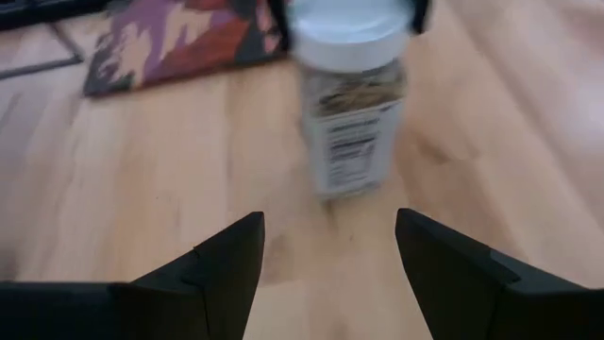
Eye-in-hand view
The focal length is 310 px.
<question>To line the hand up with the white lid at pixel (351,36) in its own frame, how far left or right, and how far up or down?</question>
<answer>right by 0.6 centimeters, then up by 6.4 centimeters</answer>
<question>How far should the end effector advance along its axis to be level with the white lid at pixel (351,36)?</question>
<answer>around 1.6 centimeters</answer>
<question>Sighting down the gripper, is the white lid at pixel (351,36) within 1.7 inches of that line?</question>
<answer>no</answer>
